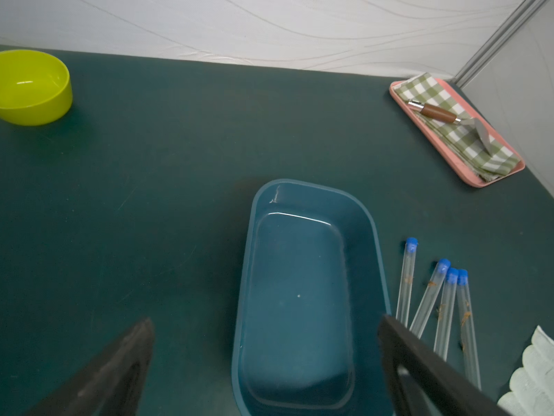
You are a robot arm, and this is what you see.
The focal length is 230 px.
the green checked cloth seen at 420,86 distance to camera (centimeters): 61.2
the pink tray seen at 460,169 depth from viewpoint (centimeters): 50.2
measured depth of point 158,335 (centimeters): 24.8
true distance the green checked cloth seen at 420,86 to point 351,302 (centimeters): 57.5
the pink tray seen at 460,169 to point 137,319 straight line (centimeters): 61.8
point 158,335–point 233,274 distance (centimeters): 10.0
